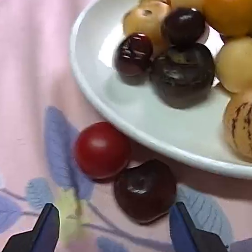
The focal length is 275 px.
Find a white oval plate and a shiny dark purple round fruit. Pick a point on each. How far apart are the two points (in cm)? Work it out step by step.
White oval plate: at (100, 98), depth ≈ 16.0 cm
Shiny dark purple round fruit: at (145, 190), depth ≈ 13.2 cm
Gap across the image ≈ 5.4 cm
Depth gap = 16.0 − 13.2 = 2.8 cm
Total distance = √(gap across the image² + depth gap²) = √(5.4² + 2.8²) = 6.1 cm
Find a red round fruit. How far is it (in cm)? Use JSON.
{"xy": [102, 150], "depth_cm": 14.6}
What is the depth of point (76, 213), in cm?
14.9
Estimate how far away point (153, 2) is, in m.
0.202
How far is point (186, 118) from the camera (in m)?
0.172
